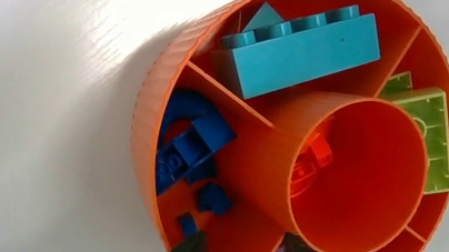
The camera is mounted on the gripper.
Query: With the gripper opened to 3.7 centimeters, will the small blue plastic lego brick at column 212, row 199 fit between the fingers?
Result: Yes.
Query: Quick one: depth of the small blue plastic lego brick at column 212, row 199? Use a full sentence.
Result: The camera sees the small blue plastic lego brick at column 212, row 199 at a depth of 22.8 centimeters.
